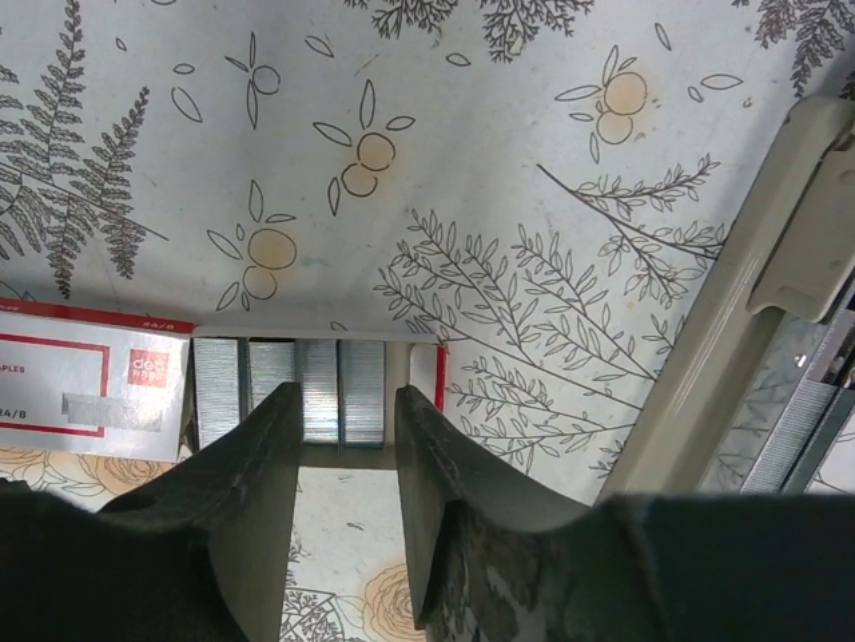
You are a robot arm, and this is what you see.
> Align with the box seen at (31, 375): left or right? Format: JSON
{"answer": "left"}
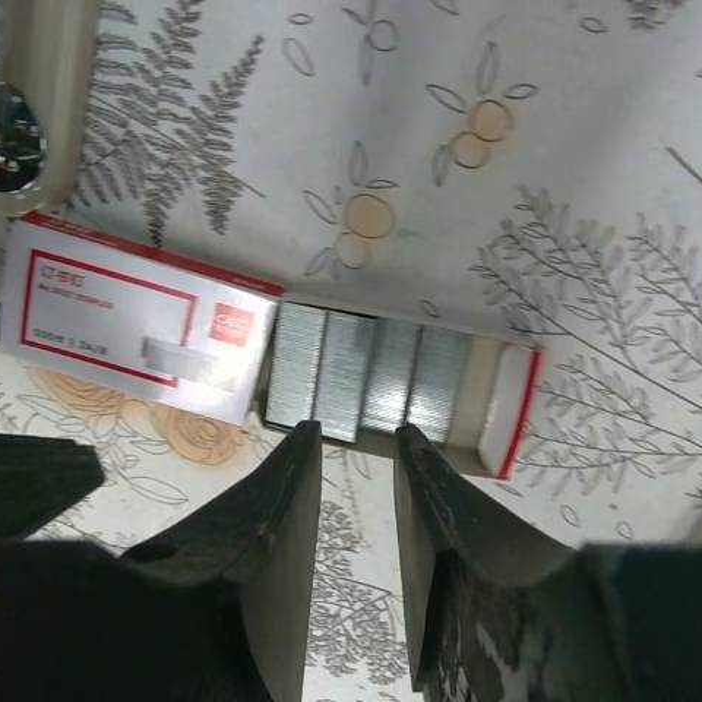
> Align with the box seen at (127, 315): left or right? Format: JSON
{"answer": "left"}
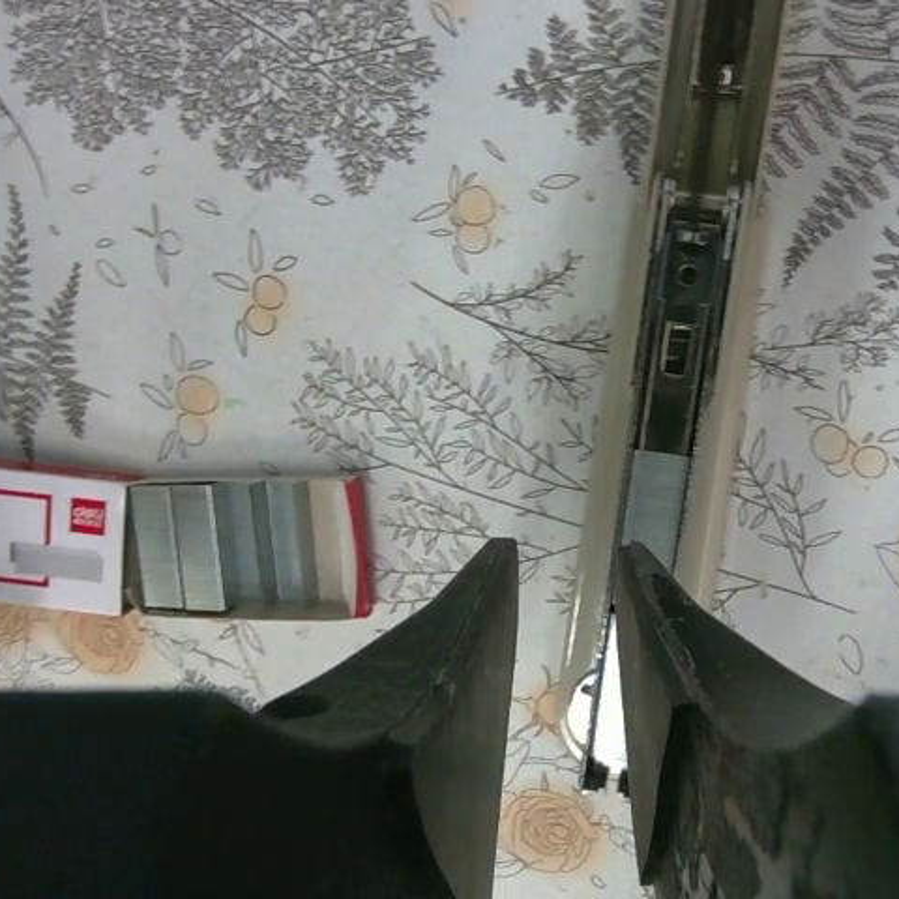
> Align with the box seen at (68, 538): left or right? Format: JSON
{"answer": "left"}
